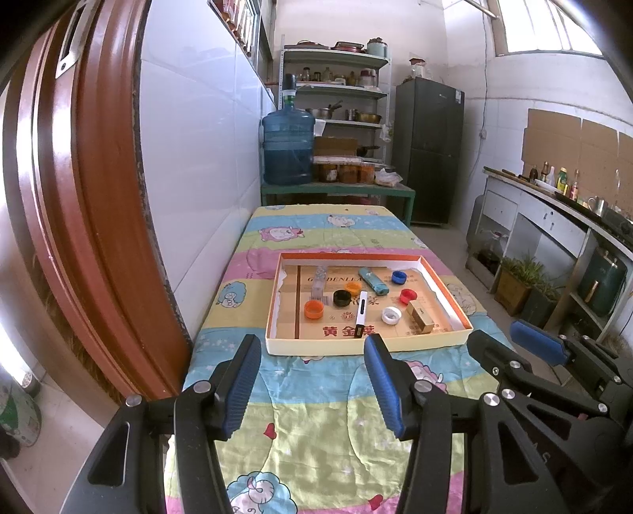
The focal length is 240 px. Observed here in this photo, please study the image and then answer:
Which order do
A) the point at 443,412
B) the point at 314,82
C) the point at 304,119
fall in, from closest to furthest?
the point at 443,412 < the point at 304,119 < the point at 314,82

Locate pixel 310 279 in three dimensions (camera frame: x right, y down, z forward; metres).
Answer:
(-0.006, 0.007, 0.458)

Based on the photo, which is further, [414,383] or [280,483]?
[280,483]

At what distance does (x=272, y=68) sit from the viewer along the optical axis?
168.3cm

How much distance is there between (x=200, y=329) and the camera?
35.8 cm

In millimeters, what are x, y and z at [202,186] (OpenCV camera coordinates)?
(-197, -158, 380)

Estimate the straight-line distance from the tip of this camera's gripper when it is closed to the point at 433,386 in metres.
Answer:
0.071

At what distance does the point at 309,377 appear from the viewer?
0.921 ft

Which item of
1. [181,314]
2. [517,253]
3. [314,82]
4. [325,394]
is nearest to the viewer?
[325,394]

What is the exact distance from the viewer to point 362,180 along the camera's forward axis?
4.024 ft

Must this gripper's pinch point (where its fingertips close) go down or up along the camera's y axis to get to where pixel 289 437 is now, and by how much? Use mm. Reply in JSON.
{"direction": "down", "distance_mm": 133}

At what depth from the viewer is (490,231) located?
1.340 m

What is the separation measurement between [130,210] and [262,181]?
3.521ft

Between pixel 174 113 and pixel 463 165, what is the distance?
8.485ft

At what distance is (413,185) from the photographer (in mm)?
2020

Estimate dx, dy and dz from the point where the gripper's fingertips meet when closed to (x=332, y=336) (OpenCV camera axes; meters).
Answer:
(0.027, 0.051, 0.209)

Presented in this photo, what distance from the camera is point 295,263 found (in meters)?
0.489

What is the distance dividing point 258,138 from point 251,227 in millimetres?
573

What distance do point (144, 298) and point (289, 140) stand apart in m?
1.086

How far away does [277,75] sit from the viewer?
1.662 m

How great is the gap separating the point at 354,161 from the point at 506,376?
4.135 feet

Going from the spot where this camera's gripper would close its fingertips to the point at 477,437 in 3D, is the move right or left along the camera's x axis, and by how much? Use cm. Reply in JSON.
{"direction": "right", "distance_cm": 5.4}

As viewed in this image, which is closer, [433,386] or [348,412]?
[433,386]

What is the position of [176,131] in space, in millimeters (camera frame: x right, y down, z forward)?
(-190, -199, 253)

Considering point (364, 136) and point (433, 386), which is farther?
point (364, 136)

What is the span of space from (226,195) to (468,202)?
236.0 centimetres

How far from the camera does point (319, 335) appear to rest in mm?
340
